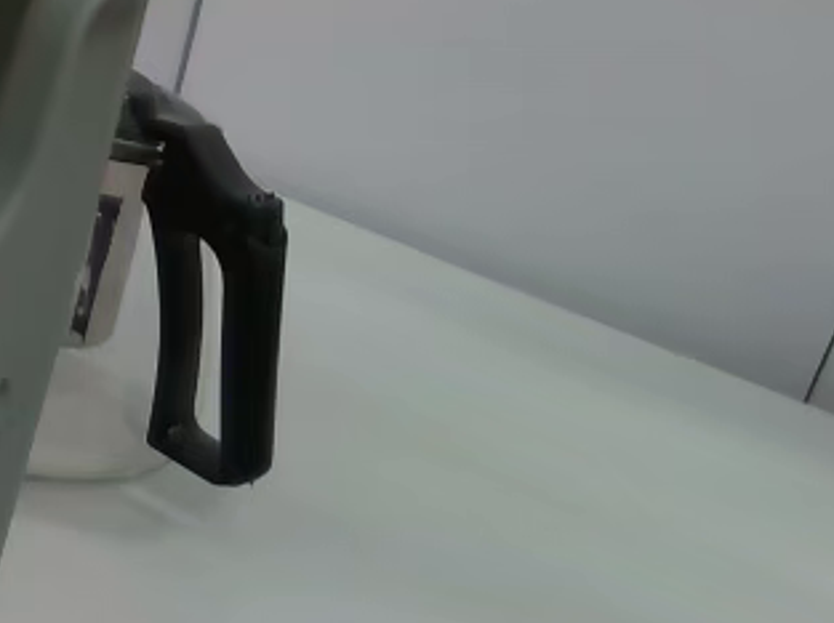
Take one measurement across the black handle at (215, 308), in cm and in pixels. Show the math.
Actual size: about 10.9 cm
Edges: (206, 123), (224, 482)
Size in the image = sqrt((224 - 206)^2 + (482 - 123)^2) = 359 px
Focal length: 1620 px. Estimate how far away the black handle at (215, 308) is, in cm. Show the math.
Depth = focal length * actual size / size in the image = 1620 * 10.9 / 359 = 49.2 cm
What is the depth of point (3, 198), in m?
0.237
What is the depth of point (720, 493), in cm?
69.9
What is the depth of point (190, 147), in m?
0.480
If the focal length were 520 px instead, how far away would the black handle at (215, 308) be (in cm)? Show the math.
Depth = focal length * actual size / size in the image = 520 * 10.9 / 359 = 15.8 cm
